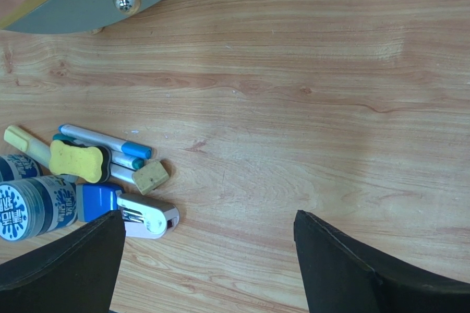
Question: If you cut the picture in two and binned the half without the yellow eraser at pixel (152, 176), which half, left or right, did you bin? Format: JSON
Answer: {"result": "right"}

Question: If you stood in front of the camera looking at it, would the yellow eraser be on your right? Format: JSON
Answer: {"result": "yes"}

